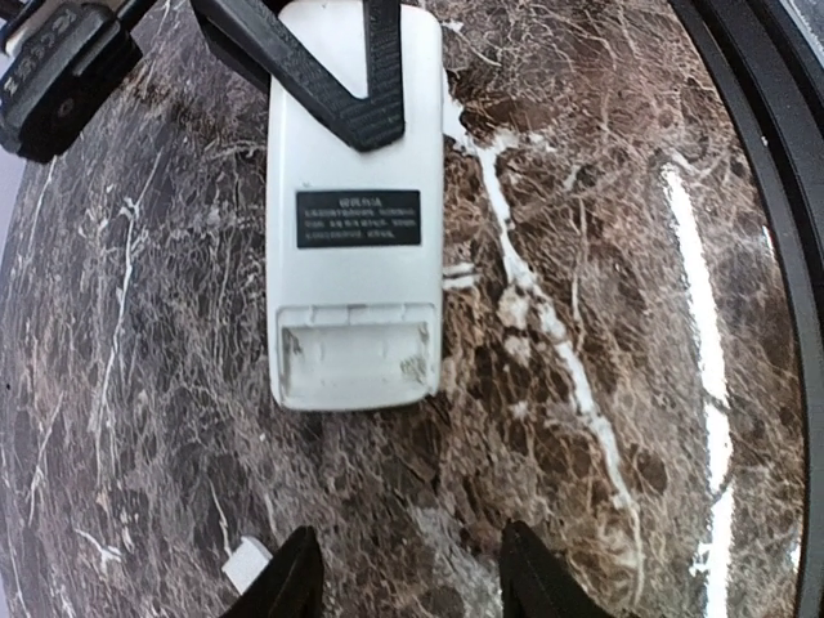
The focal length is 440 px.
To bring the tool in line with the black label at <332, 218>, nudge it left.
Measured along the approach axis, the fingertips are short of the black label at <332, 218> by 6.0 centimetres.
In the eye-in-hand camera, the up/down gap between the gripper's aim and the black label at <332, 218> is 6.1 centimetres up.
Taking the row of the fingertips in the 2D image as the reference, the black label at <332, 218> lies above it.
